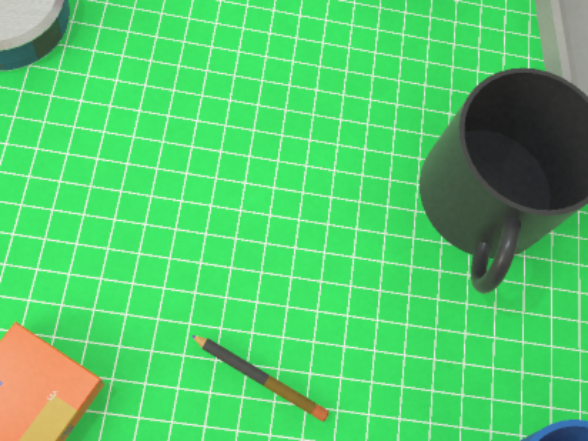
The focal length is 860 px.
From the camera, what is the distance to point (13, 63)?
0.535 metres

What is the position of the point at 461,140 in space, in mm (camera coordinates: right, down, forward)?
(94, -44, 472)

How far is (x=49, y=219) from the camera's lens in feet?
1.706

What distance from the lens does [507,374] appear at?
0.524 meters

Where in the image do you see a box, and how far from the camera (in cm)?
[2, 430], 45.9 cm

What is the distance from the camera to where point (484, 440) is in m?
0.511

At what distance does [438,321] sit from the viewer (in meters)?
0.529

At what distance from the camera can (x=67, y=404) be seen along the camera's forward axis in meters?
0.467

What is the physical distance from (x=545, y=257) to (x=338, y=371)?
0.156 meters

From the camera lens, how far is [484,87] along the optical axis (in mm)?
490

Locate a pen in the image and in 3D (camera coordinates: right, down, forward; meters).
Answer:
[263,378], at (-0.017, 0.090, 0.499)

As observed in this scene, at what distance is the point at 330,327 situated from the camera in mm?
520

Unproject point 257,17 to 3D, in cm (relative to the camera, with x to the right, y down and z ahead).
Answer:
(-2.5, -13.9, 58.0)
